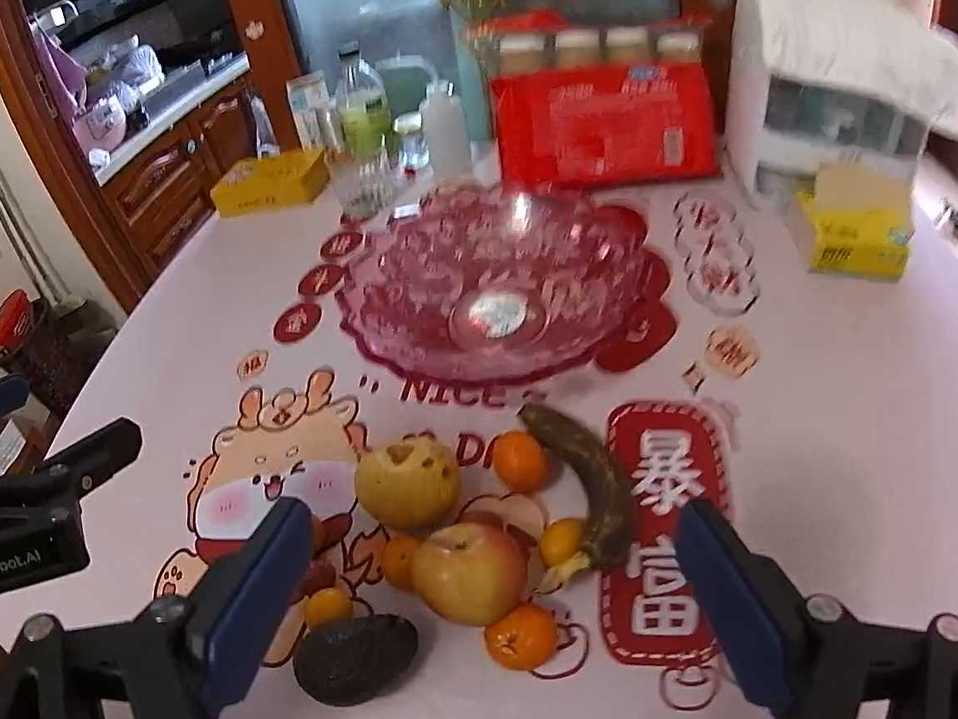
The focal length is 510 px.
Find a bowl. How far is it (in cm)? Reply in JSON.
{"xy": [503, 288], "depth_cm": 50.8}
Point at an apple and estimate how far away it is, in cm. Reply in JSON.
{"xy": [471, 572], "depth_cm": 26.3}
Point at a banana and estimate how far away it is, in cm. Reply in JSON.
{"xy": [609, 523], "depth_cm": 30.5}
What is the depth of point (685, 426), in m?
0.38
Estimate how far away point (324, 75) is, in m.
0.71
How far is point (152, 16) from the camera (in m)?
1.47
